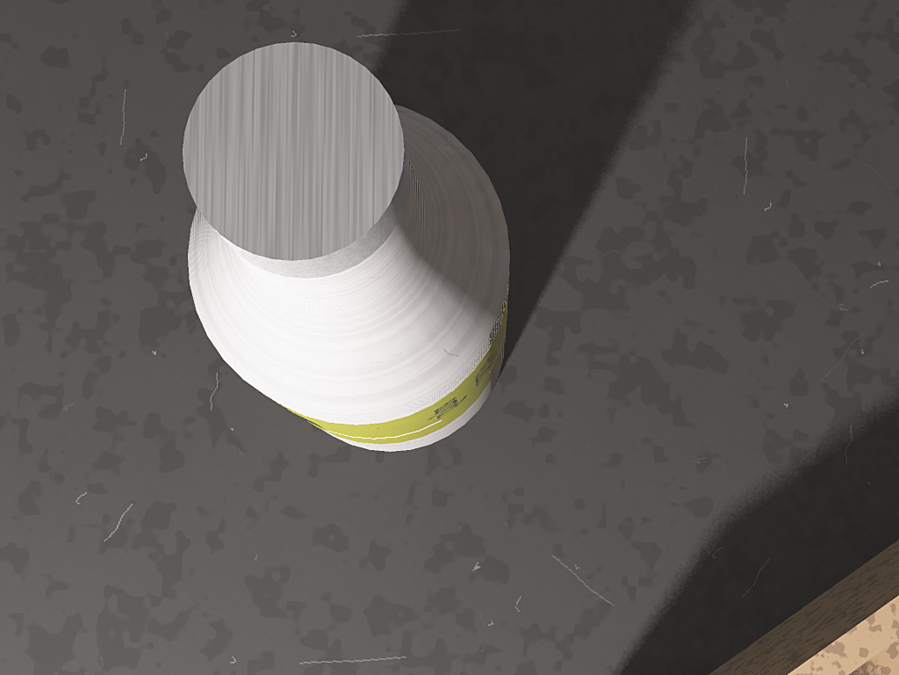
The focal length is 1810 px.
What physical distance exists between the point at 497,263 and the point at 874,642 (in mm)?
128

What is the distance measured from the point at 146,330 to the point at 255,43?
0.082 meters

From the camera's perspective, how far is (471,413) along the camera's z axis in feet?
1.499

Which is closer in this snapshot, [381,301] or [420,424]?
[381,301]

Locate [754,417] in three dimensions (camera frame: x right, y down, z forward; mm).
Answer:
(79, 21, 470)

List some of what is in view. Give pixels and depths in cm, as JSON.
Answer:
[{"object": "bottle", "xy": [344, 249], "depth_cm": 24.4}]

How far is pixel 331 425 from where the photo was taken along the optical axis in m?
0.370

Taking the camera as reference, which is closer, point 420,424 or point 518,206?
point 420,424

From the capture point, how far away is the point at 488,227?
327 millimetres

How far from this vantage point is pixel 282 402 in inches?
13.15

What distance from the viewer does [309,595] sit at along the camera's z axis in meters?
0.468

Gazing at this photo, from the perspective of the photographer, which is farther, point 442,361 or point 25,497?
point 25,497

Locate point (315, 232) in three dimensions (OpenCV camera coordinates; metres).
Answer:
(-0.018, -0.014, 0.243)

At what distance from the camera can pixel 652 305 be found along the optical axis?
474 millimetres

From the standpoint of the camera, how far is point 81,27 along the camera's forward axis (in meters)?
0.485

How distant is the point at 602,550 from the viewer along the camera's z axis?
467 mm

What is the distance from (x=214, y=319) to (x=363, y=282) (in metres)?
0.059
